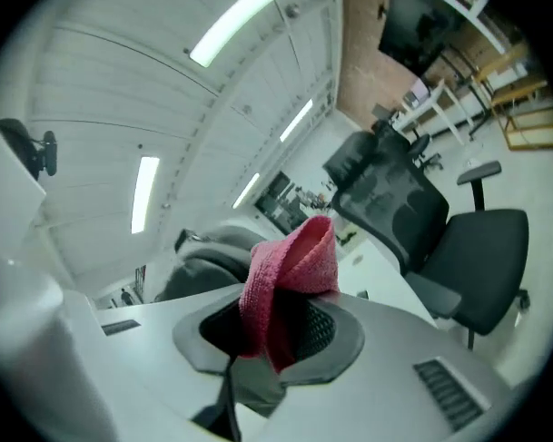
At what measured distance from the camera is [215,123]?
62.75 inches

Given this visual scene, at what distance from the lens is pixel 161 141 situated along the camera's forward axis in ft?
4.200

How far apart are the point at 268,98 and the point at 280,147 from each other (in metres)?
1.928

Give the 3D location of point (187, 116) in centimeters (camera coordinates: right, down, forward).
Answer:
(-116.7, -137.6, 132.5)

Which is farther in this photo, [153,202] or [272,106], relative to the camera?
[272,106]

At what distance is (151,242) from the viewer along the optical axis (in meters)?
2.473

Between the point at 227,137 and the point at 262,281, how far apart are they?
2.830 metres

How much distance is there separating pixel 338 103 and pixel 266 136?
286.5cm

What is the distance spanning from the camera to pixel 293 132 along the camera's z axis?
378.8 centimetres

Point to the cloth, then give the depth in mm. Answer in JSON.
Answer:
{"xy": [287, 277], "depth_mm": 75}

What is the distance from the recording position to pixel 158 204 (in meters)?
2.010

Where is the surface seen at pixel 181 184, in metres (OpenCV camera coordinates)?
(-1.581, -0.595, 1.944)

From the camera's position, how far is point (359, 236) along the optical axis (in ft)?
7.625

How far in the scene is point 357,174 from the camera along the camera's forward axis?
0.620m

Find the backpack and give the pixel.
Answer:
(206, 257)

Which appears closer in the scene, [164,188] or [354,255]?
[354,255]

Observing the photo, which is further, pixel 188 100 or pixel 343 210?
pixel 188 100

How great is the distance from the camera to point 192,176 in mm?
2262

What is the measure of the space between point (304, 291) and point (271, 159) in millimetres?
4585
